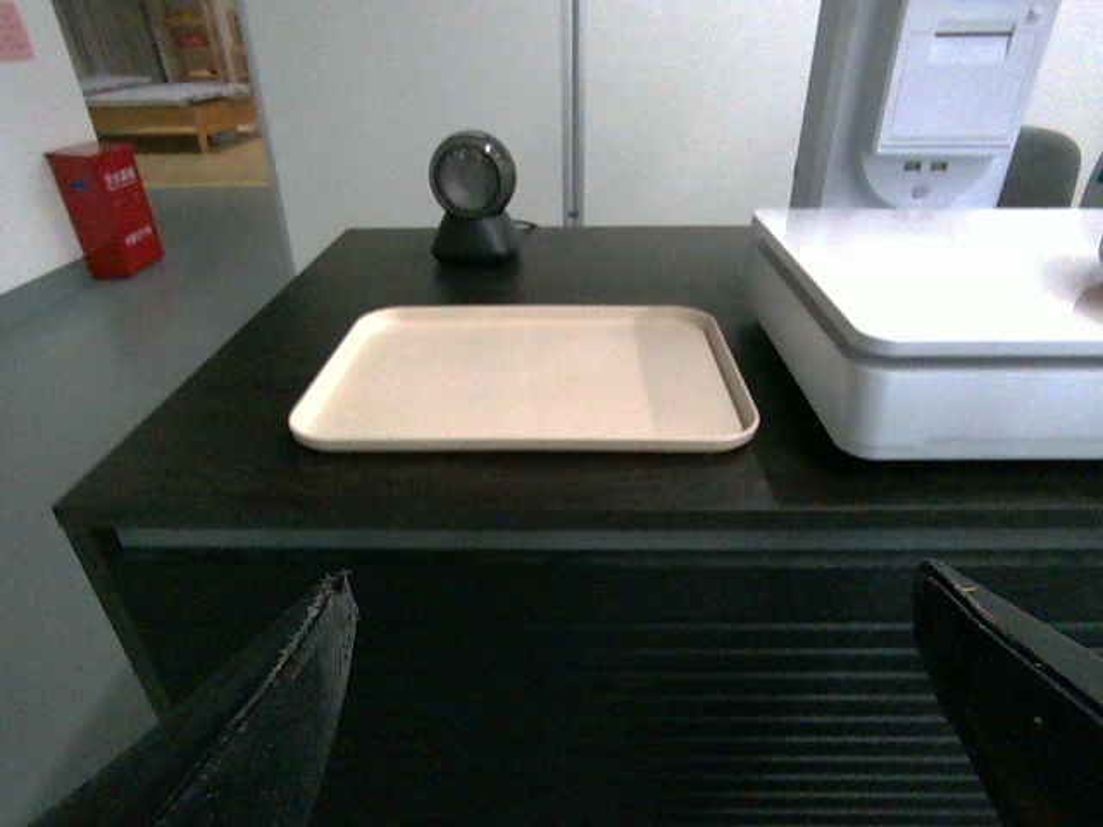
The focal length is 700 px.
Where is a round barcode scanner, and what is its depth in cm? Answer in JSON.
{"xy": [473, 171], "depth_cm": 70.8}
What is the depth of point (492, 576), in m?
0.396
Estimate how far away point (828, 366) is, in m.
0.402
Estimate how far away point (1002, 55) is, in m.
0.565
